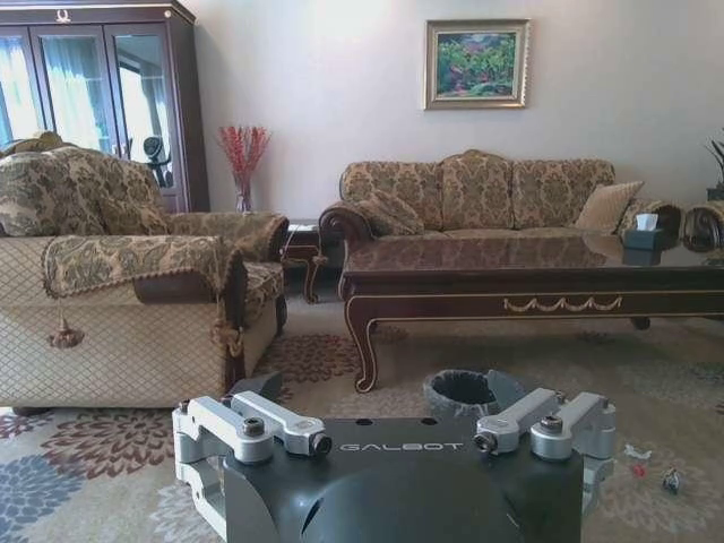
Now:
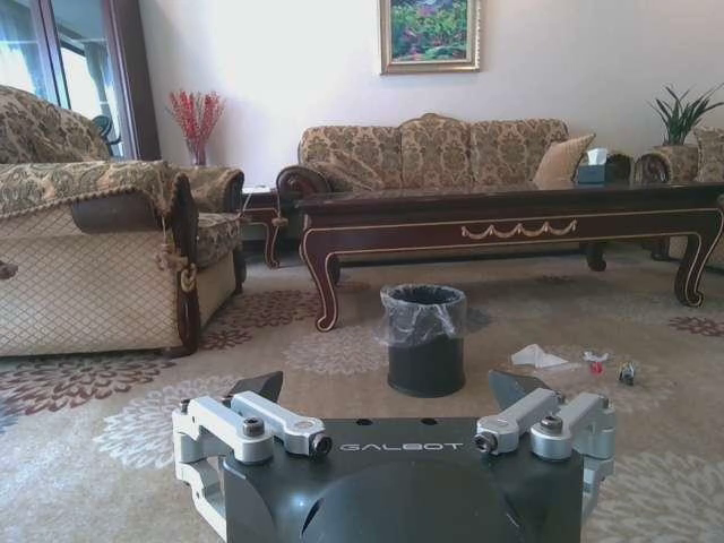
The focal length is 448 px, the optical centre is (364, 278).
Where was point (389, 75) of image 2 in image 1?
[433, 110]
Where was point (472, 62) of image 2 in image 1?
[517, 99]
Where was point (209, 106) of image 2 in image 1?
[256, 139]
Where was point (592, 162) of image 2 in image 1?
[640, 227]
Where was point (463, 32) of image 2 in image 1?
[510, 69]
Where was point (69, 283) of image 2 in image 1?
[127, 344]
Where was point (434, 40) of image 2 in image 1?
[480, 76]
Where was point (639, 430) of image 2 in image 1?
out of view
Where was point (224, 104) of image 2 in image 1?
[270, 137]
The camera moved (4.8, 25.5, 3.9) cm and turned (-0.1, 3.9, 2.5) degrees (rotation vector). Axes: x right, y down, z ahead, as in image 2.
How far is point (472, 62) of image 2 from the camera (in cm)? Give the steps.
In image 1: (517, 99)
Lens distortion: small
Without the rotation = (517, 99) rotated by (0.1, -3.9, -2.5) degrees = (476, 96)
Disparity in y = 96 − 62 = 34 px
Pixels from centre = 96 − 278 = -182 px
Depth = (focal length × move down − pixels from centre × move ahead) ÷ disparity = (448 × 25.5 − (-182) × 3.9) ÷ 34 = (11424 − (-709.8)) ÷ 34 = 12133.8 ÷ 34 = 356.9 cm
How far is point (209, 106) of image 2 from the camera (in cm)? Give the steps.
In image 1: (256, 139)
Lens distortion: small
Without the rotation = (256, 139) rotated by (0.1, -3.9, -2.5) degrees = (217, 141)
Disparity in y = 141 − 106 = 35 px
Pixels from centre = 141 − 278 = -137 px
Depth = (focal length × move down − pixels from centre × move ahead) ÷ disparity = (448 × 25.5 − (-137) × 3.9) ÷ 35 = (11424 − (-534.3)) ÷ 35 = 11958.3 ÷ 35 = 341.7 cm
